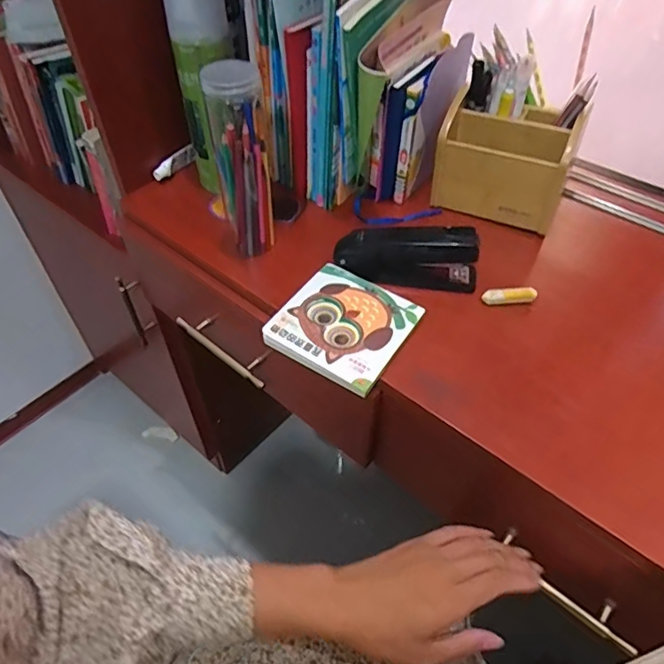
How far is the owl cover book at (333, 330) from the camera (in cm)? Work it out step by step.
Edges: (290, 298), (394, 355)
Physical size ~ 12.1 cm
Size in pixels = sqrt((394 - 290)**2 + (355 - 298)**2) = 119 px
Focal length ~ 520 px
Distance = focal length * physical size / size in pixels = 520 * 12.1 / 119 = 52.9 cm
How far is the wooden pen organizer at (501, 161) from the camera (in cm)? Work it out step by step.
Edges: (438, 134), (568, 170)
Physical size ~ 16.5 cm
Size in pixels = sqrt((568 - 438)**2 + (170 - 134)**2) = 135 px
Distance = focal length * physical size / size in pixels = 520 * 16.5 / 135 = 63.6 cm
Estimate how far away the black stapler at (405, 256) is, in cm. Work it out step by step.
Edges: (333, 260), (478, 260)
Physical size ~ 15.7 cm
Size in pixels = 478 - 333 = 145 px
Distance = focal length * physical size / size in pixels = 520 * 15.7 / 145 = 56.3 cm
